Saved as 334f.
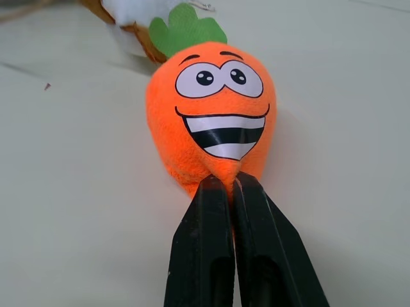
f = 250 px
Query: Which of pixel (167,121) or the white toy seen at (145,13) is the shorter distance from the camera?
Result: Pixel (167,121)
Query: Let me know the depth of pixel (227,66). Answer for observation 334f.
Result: Roughly 112 millimeters
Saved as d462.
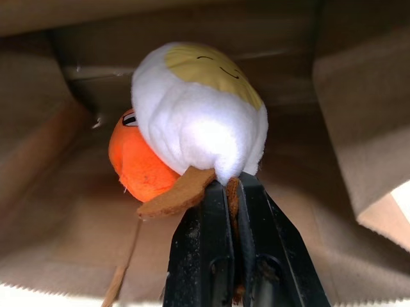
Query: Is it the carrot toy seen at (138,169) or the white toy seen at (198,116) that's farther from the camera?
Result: The carrot toy
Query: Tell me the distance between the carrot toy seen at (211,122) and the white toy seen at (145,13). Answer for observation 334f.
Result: Roughly 102 millimeters
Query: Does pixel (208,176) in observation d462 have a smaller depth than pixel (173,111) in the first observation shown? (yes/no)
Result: Yes
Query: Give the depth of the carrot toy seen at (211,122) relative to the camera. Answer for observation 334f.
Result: Roughly 100 millimeters
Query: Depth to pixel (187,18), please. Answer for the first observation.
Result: Roughly 156 millimeters
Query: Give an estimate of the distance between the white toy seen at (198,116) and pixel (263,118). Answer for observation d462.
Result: Roughly 37 millimeters
